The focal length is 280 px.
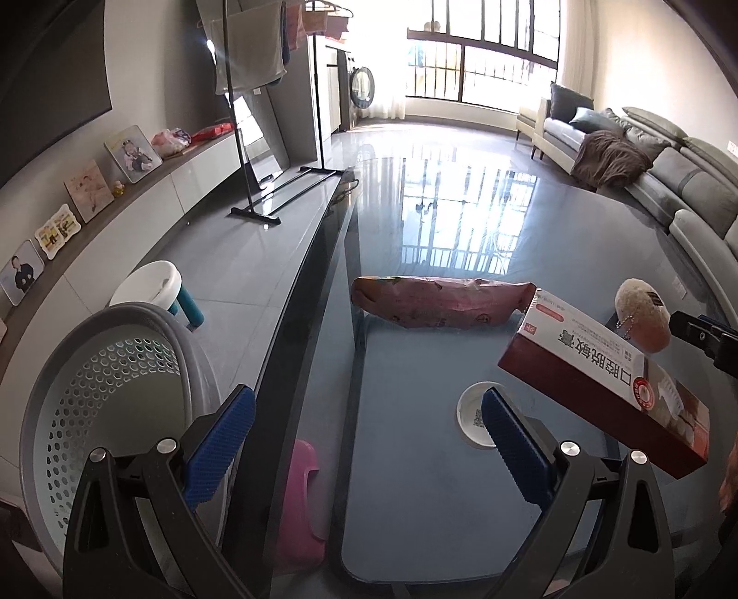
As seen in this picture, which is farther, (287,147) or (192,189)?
(287,147)

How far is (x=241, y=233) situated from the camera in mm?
1111

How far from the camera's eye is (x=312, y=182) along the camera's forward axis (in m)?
1.445

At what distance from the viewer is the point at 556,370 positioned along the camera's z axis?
139 mm

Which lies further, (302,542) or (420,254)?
(420,254)

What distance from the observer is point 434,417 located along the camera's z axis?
152 mm

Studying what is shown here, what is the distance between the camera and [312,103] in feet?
4.445

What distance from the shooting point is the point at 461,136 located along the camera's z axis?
237.0 cm

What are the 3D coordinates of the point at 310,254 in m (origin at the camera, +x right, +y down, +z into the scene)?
(-0.056, -0.051, 0.261)

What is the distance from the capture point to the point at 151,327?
0.181 metres

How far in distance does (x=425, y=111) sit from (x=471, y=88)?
0.666 m

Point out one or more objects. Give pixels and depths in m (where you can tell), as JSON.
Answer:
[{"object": "cap", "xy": [478, 422]}, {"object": "pink stool", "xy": [300, 498], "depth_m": 0.125}, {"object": "box", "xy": [600, 373], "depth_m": 0.124}, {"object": "drying rack", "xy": [243, 157]}, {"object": "white stool", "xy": [148, 288], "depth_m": 0.594}, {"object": "ball", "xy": [641, 318]}]

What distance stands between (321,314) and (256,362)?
556mm

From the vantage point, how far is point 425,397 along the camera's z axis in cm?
16.2

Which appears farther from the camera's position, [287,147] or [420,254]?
[287,147]

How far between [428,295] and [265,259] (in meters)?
0.919

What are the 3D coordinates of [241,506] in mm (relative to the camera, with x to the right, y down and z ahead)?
(-71, 110, 117)

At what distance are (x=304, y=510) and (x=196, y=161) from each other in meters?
1.213
